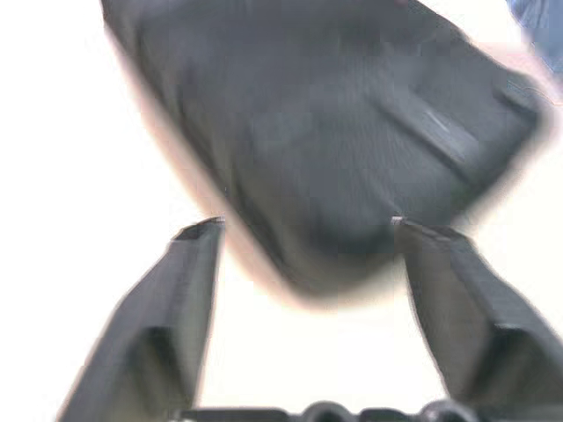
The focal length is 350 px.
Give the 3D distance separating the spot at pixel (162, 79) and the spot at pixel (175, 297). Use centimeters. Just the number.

16.5

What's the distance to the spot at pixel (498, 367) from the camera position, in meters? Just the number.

0.065

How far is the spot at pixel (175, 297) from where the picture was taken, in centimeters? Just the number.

6.5

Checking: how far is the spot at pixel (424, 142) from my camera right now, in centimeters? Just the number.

15.9

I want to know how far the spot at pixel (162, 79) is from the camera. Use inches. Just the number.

7.7

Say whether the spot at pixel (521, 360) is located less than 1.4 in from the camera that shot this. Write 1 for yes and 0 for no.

0

